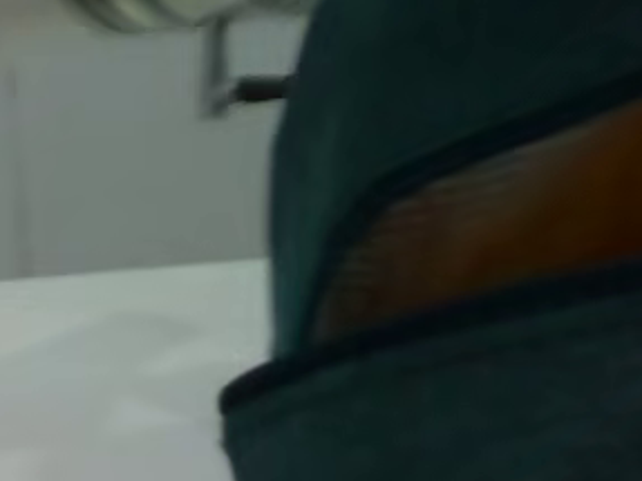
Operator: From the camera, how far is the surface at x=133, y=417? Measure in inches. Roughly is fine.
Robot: 24 inches.
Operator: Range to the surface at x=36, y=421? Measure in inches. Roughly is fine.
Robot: 23 inches.
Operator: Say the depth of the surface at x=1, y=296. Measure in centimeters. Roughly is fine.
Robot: 75 centimeters.
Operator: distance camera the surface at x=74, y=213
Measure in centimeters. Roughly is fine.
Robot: 134 centimeters.
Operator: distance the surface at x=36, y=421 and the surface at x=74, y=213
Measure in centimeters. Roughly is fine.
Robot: 77 centimeters.
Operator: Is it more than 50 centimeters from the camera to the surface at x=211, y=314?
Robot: Yes.
